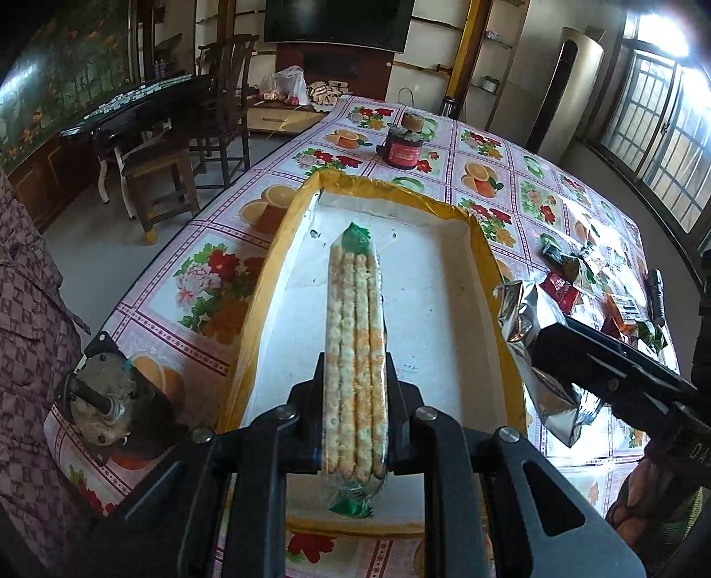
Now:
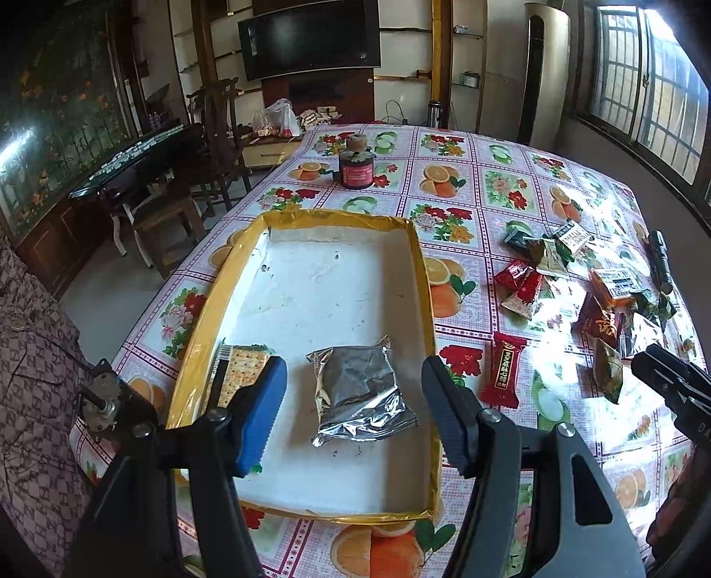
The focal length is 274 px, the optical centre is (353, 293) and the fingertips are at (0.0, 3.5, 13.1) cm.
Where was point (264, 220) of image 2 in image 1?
[319, 179]
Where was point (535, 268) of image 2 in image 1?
[572, 284]
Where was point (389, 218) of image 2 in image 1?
[452, 206]
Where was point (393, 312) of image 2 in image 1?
[457, 305]
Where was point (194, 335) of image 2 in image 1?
[252, 307]
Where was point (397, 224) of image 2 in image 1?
[458, 214]
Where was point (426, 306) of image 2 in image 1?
[495, 305]
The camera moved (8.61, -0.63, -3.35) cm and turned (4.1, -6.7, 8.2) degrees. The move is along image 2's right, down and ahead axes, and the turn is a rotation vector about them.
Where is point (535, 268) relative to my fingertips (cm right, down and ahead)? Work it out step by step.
Same point in image 1: (572, 284)
Lens distortion: too large to triangulate
Depth by eye ≈ 25.7 cm
Right of the camera ≈ 20.5 cm
Down from the camera ≈ -2.8 cm
From the fingertips = (right, down, depth) - fingertips = (20.5, -2.8, 25.7) - (0.0, 3.5, 13.1) = (20.5, -6.3, 12.6) cm
If I closed now, would that point be between the fingertips? no
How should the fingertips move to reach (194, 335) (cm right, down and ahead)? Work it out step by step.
Same point in image 1: (252, 307)
Lens distortion: too large to triangulate
Depth by eye ≈ 18.8 cm
Right of the camera ≈ -12.4 cm
Down from the camera ≈ 3.3 cm
From the fingertips = (right, down, depth) - fingertips = (-12.4, 3.3, 18.8) - (0.0, 3.5, 13.1) = (-12.4, -0.2, 5.7) cm
If I closed now, would that point be between the fingertips? no
